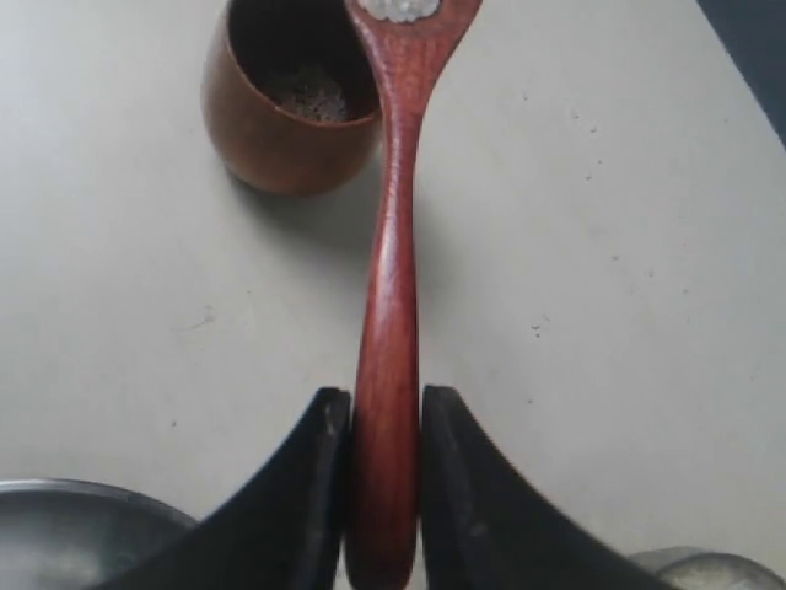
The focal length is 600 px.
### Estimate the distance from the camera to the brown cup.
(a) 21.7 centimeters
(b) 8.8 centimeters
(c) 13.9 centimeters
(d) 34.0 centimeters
(a)

